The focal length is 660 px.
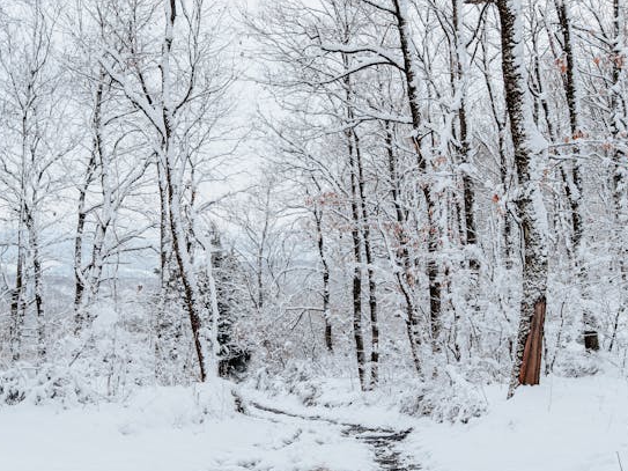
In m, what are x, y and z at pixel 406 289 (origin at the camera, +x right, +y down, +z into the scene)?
(2.21, 1.30, 16.11)

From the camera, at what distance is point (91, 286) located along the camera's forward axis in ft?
65.8

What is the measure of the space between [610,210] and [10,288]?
1949 centimetres

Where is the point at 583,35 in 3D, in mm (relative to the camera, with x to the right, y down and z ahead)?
(6733, -5016, 16585)

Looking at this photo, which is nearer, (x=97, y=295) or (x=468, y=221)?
(x=468, y=221)

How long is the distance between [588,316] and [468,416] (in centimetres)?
470

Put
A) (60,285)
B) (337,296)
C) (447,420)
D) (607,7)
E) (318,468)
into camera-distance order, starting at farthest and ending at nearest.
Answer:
(337,296) → (60,285) → (607,7) → (447,420) → (318,468)

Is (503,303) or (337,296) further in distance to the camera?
(337,296)

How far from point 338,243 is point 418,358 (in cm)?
1101

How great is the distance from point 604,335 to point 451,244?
386 centimetres

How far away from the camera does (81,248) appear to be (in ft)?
69.5

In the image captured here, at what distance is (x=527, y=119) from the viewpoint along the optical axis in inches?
405

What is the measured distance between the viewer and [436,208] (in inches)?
597

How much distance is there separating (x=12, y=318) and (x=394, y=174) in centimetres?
1258

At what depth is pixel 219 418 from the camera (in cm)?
1085

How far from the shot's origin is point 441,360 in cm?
1418

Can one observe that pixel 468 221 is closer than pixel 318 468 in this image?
No

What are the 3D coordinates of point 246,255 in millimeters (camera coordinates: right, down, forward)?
(-3614, 1034, 35436)

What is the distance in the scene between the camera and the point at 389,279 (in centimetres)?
1941

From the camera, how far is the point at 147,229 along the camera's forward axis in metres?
21.5

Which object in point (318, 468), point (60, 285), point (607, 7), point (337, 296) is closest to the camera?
point (318, 468)

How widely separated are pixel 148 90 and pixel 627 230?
427 inches

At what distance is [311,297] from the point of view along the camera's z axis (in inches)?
1643
